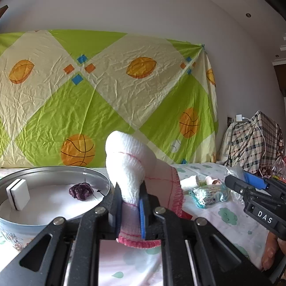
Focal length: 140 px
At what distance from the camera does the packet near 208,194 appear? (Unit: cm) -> Estimated at 27.0 cm.
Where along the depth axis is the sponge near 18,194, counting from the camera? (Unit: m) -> Maybe 0.165 m.
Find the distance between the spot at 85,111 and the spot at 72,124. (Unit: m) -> roughly 0.073 m
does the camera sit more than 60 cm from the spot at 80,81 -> no
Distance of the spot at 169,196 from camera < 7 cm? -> no
